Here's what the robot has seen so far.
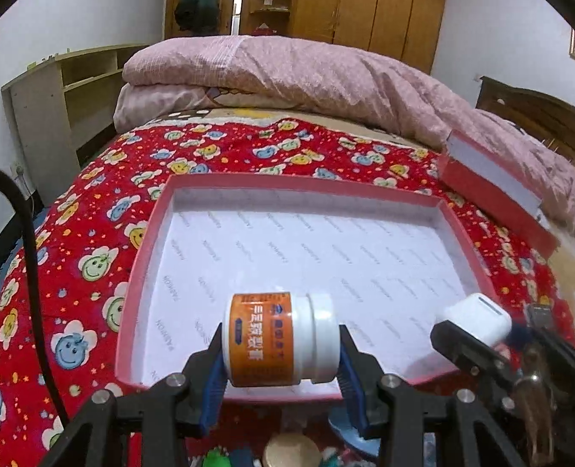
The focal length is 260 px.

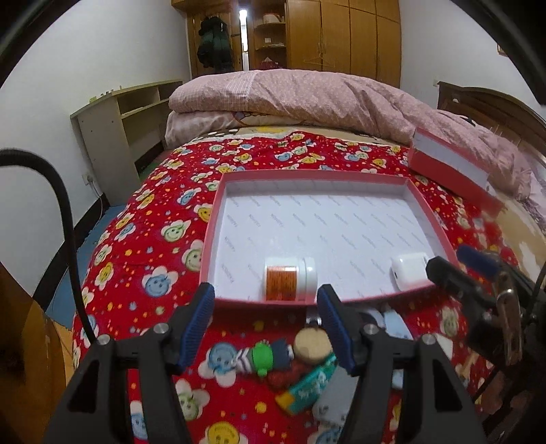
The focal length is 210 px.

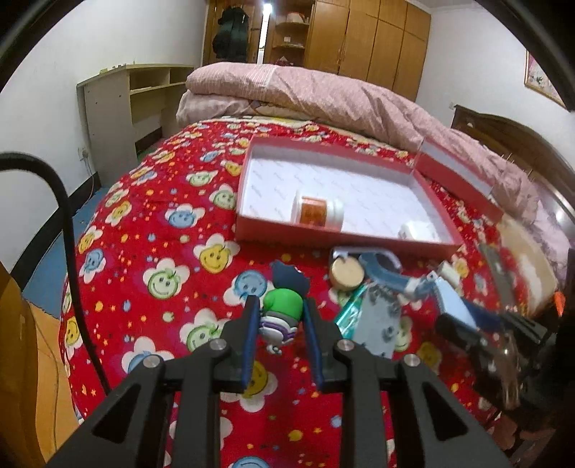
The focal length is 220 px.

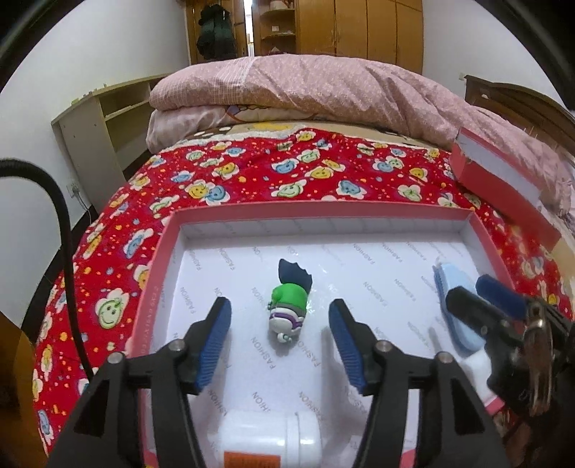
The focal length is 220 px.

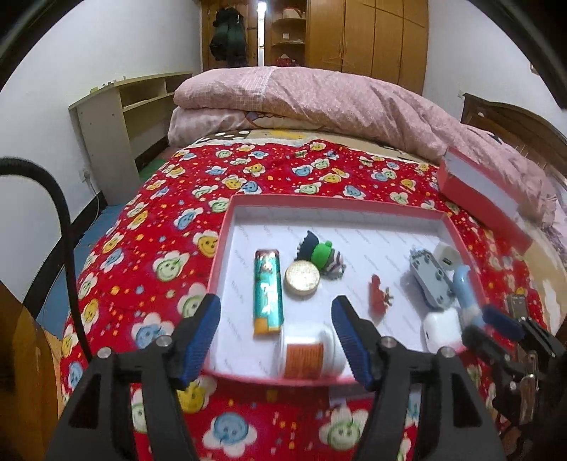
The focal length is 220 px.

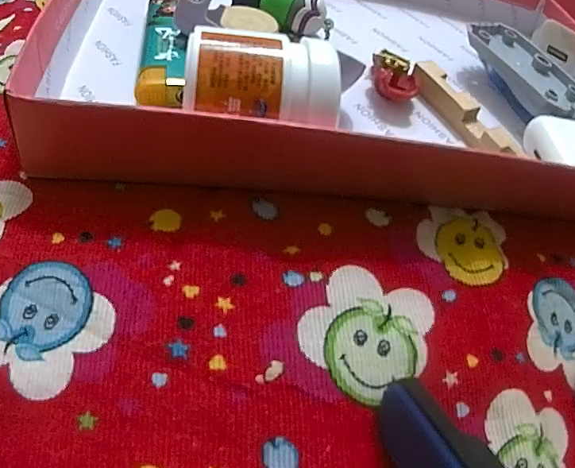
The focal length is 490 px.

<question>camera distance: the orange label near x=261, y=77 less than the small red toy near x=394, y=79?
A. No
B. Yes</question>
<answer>B</answer>
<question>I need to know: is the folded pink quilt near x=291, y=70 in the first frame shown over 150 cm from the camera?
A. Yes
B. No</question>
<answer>B</answer>
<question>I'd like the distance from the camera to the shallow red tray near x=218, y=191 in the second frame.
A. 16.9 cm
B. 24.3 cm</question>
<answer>B</answer>
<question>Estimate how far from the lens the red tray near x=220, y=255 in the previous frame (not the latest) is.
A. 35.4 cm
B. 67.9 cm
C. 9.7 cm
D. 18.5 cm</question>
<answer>D</answer>
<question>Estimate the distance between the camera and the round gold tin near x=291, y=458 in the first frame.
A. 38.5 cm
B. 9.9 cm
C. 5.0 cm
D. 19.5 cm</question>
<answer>B</answer>
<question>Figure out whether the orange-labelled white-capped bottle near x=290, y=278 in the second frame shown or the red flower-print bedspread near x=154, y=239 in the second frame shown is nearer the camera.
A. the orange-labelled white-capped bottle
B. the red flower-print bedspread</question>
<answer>A</answer>
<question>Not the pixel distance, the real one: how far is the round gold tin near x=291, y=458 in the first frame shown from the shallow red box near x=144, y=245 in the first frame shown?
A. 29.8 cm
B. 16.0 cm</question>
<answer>B</answer>
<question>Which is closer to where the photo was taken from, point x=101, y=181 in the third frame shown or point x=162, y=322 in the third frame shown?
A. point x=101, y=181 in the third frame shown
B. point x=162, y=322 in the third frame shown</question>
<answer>B</answer>
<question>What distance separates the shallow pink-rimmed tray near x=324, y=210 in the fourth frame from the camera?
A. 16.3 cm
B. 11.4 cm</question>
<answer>A</answer>
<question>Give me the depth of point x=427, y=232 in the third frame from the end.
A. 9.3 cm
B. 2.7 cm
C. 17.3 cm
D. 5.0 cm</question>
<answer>C</answer>
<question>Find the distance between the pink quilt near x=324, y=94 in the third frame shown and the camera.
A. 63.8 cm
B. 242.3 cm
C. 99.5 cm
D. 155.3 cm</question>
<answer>A</answer>
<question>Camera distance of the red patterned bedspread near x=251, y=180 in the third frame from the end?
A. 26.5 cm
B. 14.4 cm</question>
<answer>A</answer>
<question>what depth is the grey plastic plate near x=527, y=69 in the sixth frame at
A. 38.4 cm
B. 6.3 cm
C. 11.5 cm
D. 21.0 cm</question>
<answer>D</answer>
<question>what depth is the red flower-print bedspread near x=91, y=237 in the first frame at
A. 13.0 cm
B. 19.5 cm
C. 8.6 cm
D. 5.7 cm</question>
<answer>B</answer>
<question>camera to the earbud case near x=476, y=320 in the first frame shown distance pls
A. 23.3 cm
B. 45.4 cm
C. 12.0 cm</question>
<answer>C</answer>
